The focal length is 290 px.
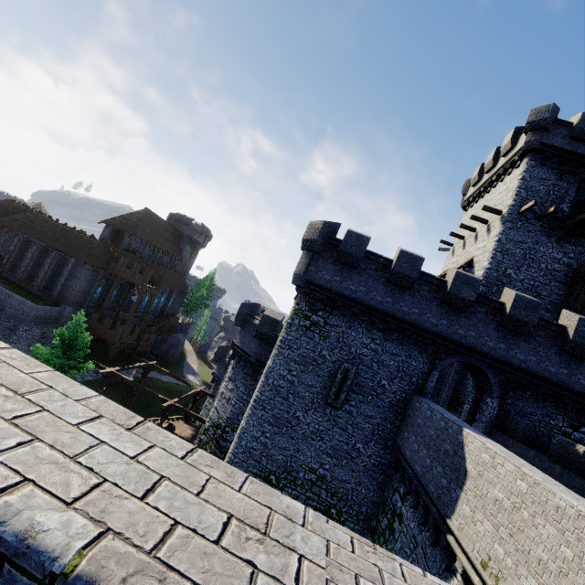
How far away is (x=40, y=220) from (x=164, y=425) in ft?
115

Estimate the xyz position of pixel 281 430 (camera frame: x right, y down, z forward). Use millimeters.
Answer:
(-623, 7507, 15961)

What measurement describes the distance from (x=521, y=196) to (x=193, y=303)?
5479 centimetres

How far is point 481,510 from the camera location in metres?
7.49

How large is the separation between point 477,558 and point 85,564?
9.60 metres

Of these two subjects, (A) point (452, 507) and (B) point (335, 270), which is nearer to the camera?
(A) point (452, 507)

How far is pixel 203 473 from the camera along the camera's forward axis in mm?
1645

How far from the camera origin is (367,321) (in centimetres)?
1623

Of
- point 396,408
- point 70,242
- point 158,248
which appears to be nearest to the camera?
point 396,408

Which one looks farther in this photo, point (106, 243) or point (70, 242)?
point (106, 243)

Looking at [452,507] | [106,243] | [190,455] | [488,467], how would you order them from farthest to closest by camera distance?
[106,243]
[452,507]
[488,467]
[190,455]

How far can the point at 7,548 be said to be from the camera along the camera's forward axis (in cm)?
96

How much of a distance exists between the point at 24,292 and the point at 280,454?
124 ft

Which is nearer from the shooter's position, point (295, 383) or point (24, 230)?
point (295, 383)

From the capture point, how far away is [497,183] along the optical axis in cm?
2477

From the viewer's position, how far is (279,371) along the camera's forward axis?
1639cm

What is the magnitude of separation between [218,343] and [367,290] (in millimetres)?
65272

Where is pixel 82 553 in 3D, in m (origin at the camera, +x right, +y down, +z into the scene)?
(-0.70, 0.87, 0.98)

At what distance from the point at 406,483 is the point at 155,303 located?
5185 cm

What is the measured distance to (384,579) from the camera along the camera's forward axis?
145 centimetres

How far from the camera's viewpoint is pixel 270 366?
54.5ft

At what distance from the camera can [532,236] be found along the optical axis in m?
20.3

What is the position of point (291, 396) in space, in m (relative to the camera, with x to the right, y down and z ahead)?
(-0.08, 5.72, 16.14)
